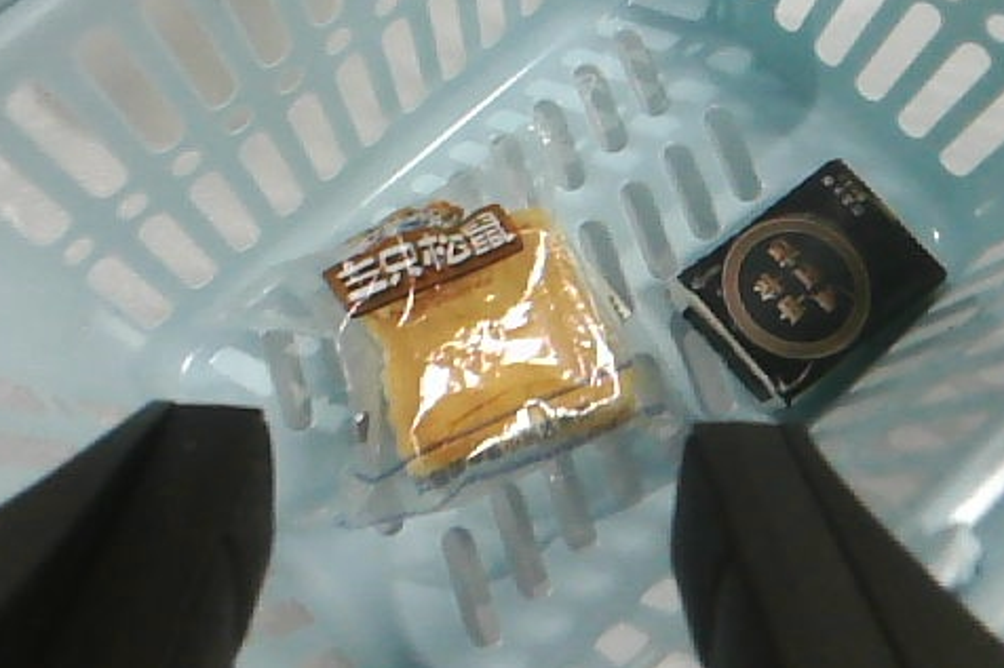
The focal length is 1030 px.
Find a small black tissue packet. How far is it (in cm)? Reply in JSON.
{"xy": [827, 270], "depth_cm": 33.9}
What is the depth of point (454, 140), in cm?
38.8
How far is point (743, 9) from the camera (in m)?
0.387
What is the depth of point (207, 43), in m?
0.267
